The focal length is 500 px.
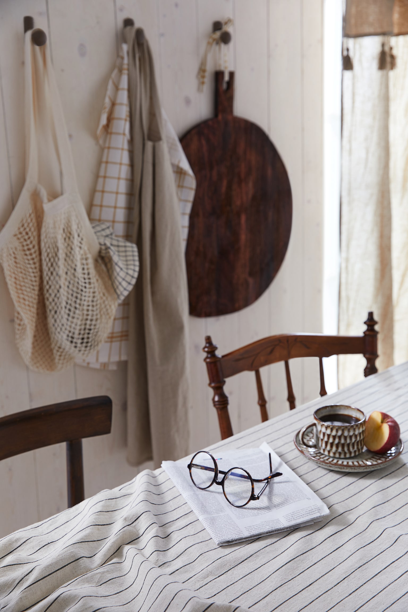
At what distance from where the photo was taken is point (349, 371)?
213 centimetres

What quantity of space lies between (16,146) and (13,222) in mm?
210

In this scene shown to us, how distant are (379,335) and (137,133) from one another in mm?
1347

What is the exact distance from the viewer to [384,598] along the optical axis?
56cm

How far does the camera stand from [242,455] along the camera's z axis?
85 centimetres

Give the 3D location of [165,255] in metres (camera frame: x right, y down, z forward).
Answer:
(-0.11, -0.15, 1.45)

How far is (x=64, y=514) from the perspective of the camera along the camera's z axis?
743mm

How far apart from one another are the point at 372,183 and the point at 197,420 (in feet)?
3.78

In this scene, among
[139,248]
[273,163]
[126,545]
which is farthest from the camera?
[273,163]

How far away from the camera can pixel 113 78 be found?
140 cm

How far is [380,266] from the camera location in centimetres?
209

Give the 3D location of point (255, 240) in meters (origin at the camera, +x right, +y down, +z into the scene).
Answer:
(0.18, -0.23, 1.80)

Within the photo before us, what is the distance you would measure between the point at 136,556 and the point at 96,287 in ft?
2.50

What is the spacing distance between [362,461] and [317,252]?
1315mm

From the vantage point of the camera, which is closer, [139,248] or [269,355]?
[269,355]

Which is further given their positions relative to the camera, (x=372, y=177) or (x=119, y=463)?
(x=372, y=177)

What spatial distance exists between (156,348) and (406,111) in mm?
1391

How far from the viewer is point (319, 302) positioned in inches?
81.7

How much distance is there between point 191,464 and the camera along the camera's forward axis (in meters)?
0.81

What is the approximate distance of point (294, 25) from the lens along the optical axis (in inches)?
70.5

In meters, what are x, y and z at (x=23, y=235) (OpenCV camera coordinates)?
(-0.45, -0.17, 1.25)

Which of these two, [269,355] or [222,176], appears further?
[222,176]

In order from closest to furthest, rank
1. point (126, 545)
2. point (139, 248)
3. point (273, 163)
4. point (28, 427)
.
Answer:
point (126, 545)
point (28, 427)
point (139, 248)
point (273, 163)
